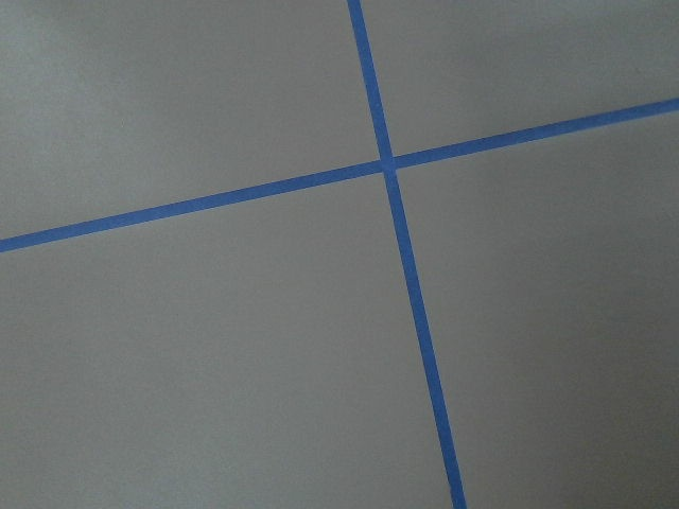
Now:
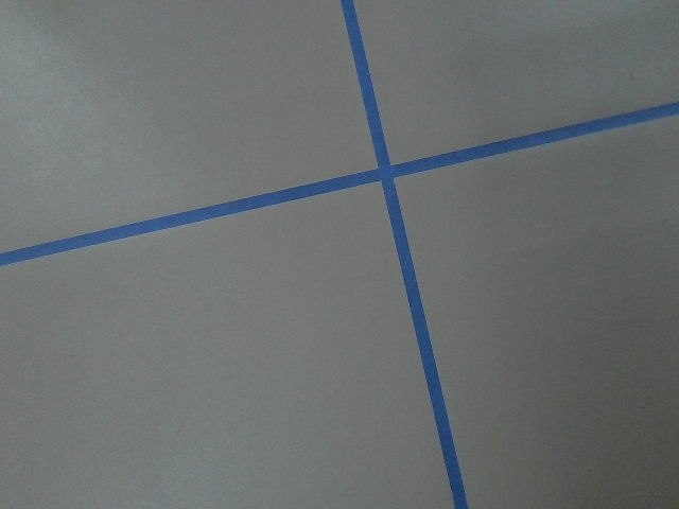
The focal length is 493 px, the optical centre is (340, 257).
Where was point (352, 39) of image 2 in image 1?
[356, 29]
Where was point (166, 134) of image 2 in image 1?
[166, 121]
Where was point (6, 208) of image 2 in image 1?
[4, 194]
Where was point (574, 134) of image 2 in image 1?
[578, 128]
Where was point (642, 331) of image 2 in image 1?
[642, 327]
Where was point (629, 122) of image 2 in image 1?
[634, 117]
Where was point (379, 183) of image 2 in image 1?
[381, 175]
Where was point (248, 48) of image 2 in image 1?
[250, 36]
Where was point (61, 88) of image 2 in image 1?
[60, 74]
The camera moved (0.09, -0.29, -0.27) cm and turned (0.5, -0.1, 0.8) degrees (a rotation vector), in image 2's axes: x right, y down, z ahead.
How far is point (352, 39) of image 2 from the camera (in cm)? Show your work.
In image 1: (356, 29)
Lens distortion: small
Corrected for the turn = (356, 29) rotated by (-0.5, 0.1, -0.8) degrees = (354, 34)
Shift in y = 34 - 39 = -5 px, too small to triangulate
Depth ≈ 39.8 cm
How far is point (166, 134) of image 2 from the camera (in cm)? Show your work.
In image 1: (166, 121)
Lens distortion: small
Corrected for the turn = (166, 121) rotated by (-0.5, 0.1, -0.8) degrees = (166, 128)
Shift in y = 128 - 134 = -6 px, too small to triangulate
Depth ≈ 40.2 cm
